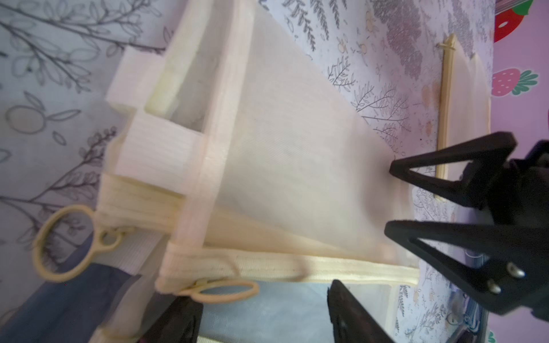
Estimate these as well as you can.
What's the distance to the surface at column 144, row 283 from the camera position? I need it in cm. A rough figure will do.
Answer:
Roughly 8 cm from the viewpoint.
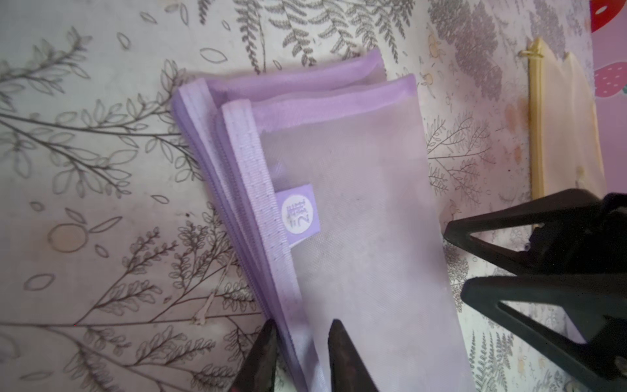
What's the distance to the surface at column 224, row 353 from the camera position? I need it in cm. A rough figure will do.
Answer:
Roughly 9 cm from the viewpoint.
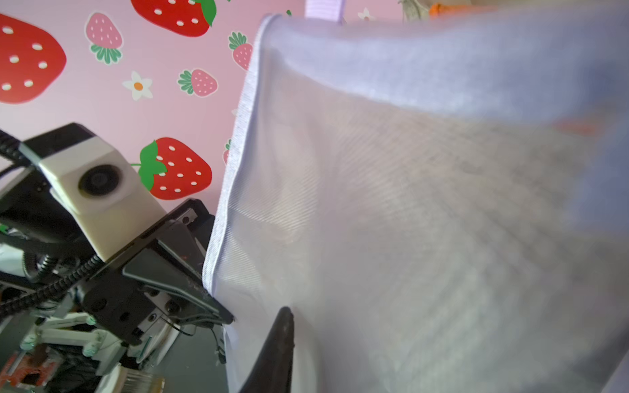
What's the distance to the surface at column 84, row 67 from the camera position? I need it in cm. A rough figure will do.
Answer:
Roughly 50 cm from the viewpoint.
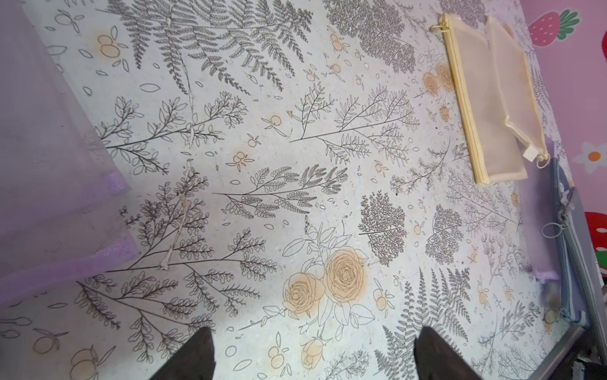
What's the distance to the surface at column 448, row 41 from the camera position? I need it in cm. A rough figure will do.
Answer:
Roughly 34 cm from the viewpoint.
